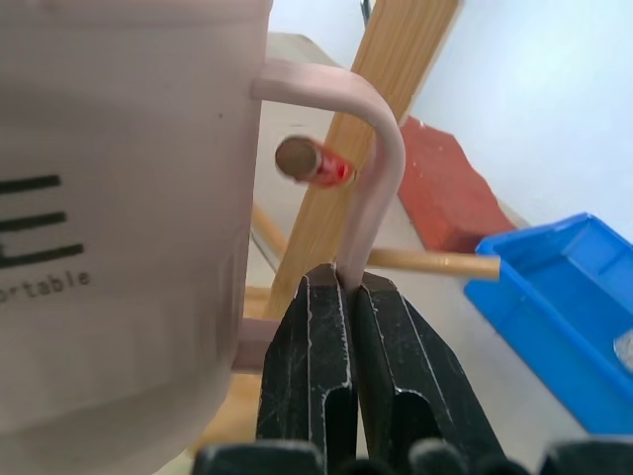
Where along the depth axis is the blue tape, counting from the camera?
no blue tape in view

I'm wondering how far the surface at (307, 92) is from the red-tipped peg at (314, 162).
0.6 inches

